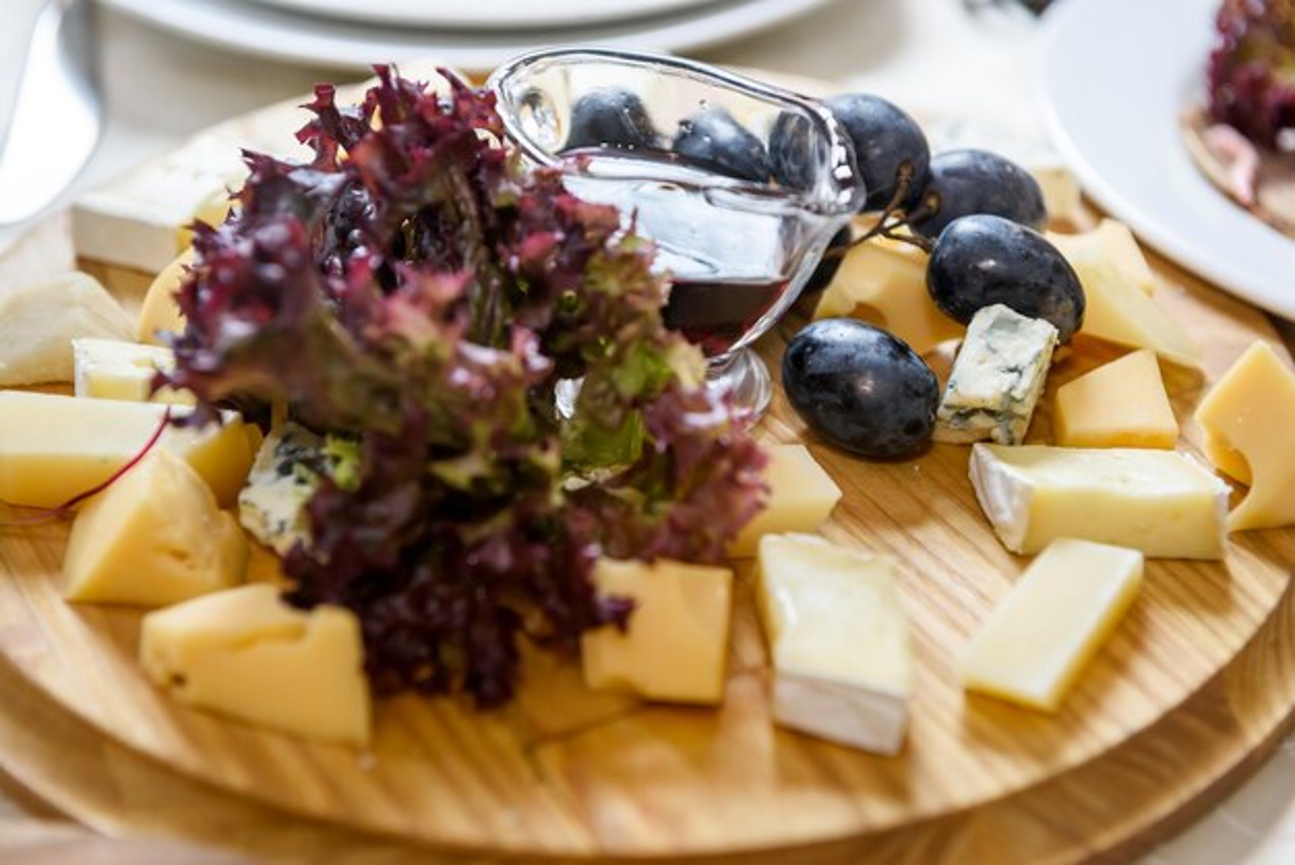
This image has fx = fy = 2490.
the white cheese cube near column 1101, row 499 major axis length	1.7 inches
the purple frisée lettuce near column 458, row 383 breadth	3.7 inches
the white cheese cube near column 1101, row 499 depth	16.6 inches
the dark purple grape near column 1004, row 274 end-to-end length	1.1 inches
